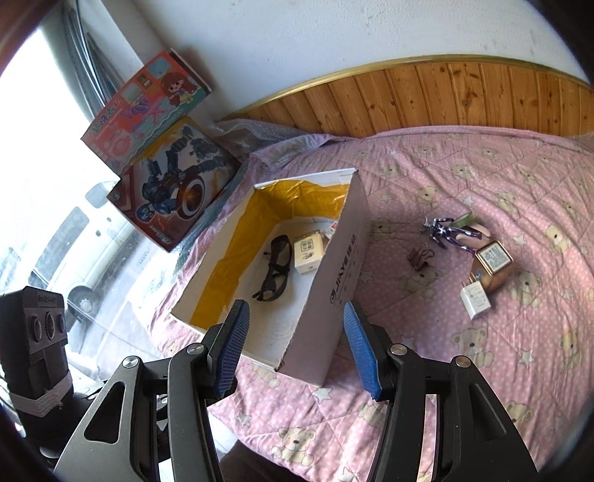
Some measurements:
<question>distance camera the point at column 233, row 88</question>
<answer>about 70.1 centimetres</answer>
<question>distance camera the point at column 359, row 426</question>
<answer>about 20.0 centimetres</answer>
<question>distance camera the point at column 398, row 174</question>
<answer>about 46.4 centimetres</answer>
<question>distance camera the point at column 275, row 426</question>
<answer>about 23.9 centimetres</answer>
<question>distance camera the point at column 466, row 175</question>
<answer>about 36.7 centimetres</answer>
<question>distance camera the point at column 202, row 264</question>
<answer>about 36.6 centimetres</answer>
